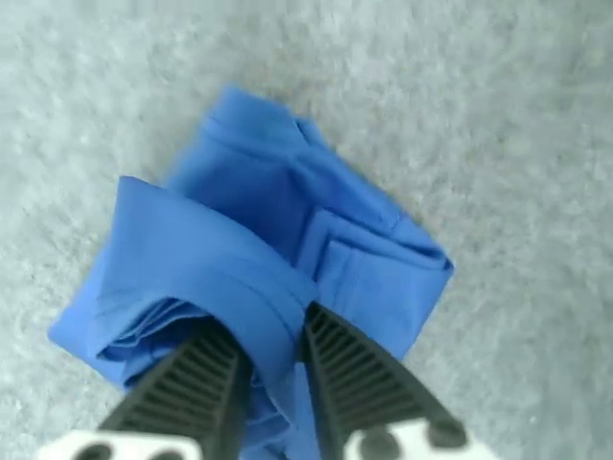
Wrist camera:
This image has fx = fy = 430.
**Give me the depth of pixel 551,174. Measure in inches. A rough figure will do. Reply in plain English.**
From the viewpoint of this photo, pixel 551,174 is 9 in away.

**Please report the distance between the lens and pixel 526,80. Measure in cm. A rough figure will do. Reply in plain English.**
The camera is separated from pixel 526,80 by 22 cm.

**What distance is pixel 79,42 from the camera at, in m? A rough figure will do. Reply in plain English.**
The distance from the camera to pixel 79,42 is 0.25 m.

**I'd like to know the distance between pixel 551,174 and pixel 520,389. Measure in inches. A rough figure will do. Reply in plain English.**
Taking depth into account, pixel 551,174 and pixel 520,389 are 4 in apart.

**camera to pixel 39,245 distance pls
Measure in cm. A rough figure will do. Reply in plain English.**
Pixel 39,245 has a depth from the camera of 25 cm.

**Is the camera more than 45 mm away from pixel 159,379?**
yes

